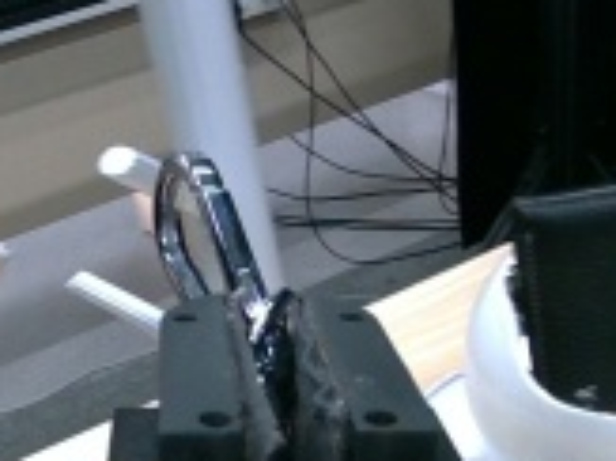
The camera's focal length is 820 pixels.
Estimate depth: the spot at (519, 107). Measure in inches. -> 57.2
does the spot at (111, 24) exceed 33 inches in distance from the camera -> yes
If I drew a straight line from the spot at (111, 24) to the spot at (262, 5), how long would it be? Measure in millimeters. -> 305
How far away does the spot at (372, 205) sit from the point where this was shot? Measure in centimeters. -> 225.4
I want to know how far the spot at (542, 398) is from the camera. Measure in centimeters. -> 27.1
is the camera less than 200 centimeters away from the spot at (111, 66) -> yes
